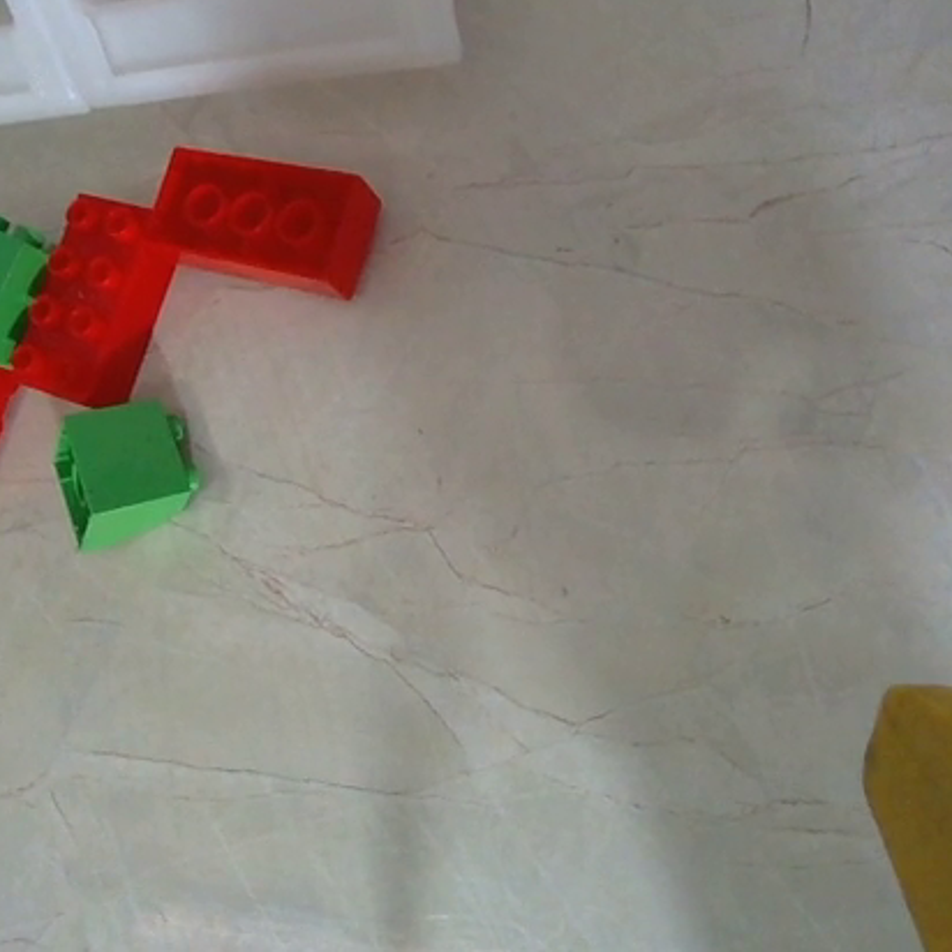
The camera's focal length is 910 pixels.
If the next step is backing off from the red lego at <255, 218>, which way, right or left in the camera image, should the gripper head?
Options: left | right

right

In a per-half count of items, which half's total, left or right, does the red lego at <255, 218> add to?
Options: right | left

left

